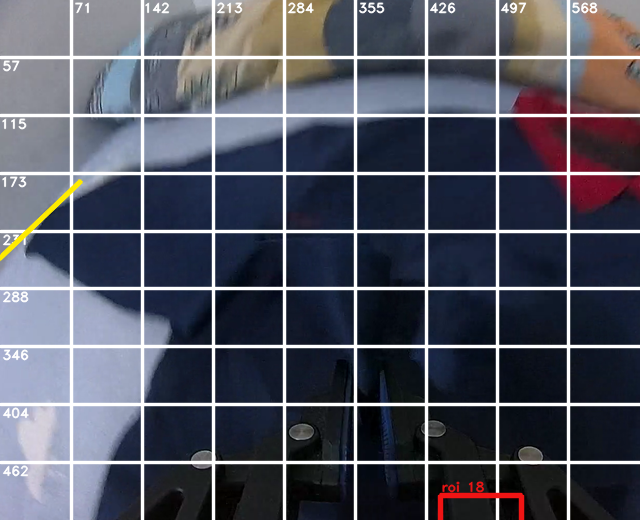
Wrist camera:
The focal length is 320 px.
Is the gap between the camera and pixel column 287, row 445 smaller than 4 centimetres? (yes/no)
No.
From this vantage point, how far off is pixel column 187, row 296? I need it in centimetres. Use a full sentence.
The estimated depth of pixel column 187, row 296 from the camera is 24.1 centimetres.
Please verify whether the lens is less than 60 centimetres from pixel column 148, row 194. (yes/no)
Yes.
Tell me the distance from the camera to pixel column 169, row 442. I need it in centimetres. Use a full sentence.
The distance from the camera to pixel column 169, row 442 comes out to 16.4 centimetres.
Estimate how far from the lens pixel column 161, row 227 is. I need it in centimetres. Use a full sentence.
Relative to the camera, pixel column 161, row 227 sits at a depth of 32.0 centimetres.
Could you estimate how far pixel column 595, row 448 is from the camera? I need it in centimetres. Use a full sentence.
The distance from the camera to pixel column 595, row 448 is 9.5 centimetres.
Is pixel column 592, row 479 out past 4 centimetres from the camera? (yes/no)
Yes.
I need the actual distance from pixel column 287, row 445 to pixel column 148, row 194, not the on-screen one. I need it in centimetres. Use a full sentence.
Taking depth into account, pixel column 287, row 445 and pixel column 148, row 194 are 40.5 centimetres apart.
